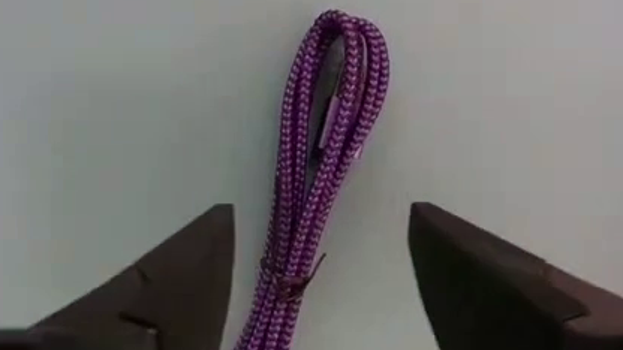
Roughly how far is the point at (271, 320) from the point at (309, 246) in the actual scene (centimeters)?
roughly 2.6 cm
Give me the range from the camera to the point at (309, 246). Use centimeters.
roughly 15.6 cm
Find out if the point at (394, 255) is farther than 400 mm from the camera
no
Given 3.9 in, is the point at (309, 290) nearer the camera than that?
no
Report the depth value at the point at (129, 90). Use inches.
roughly 6.1 in
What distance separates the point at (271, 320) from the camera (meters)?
roughly 0.157 m
